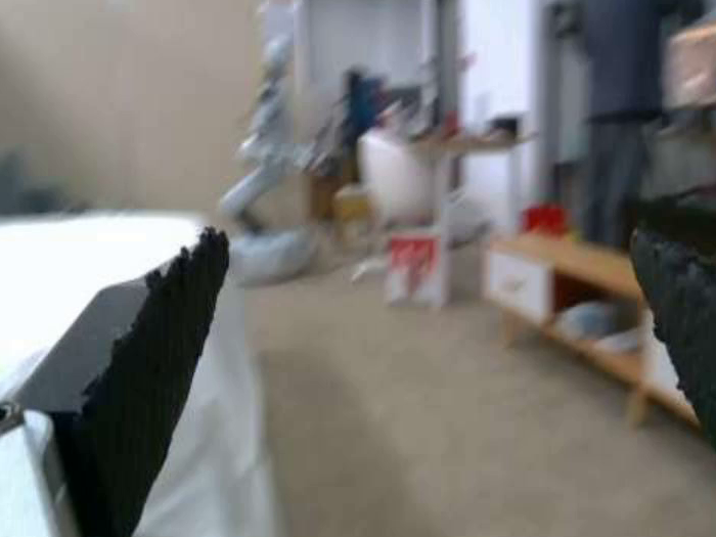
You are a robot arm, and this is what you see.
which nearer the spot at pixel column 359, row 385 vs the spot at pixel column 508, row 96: the spot at pixel column 359, row 385
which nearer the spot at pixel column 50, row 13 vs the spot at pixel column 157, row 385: the spot at pixel column 157, row 385
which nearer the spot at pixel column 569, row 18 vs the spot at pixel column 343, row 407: the spot at pixel column 343, row 407
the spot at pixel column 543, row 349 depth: 7.3 ft
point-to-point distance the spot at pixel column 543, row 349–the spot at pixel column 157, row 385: 7.6 ft
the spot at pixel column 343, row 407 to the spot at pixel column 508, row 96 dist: 10.4 ft
